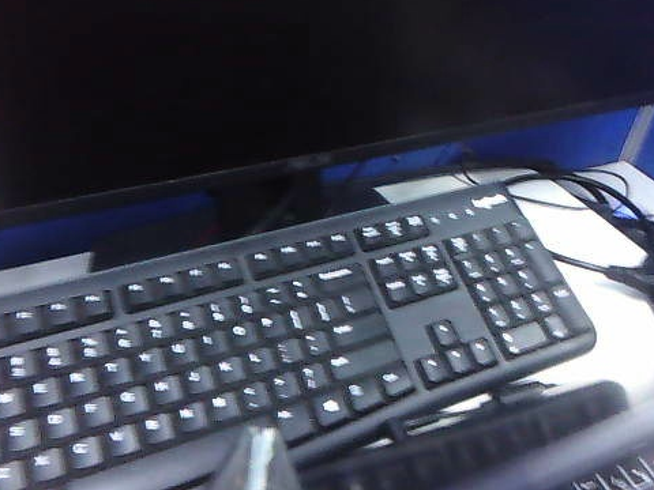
Centering the tool tip on the separate black keyboard at [98, 391] calls for a sideways translation of 11.9 cm to the left.
From where the picture was taken, the separate black keyboard at [98, 391] is about 35.3 cm away.
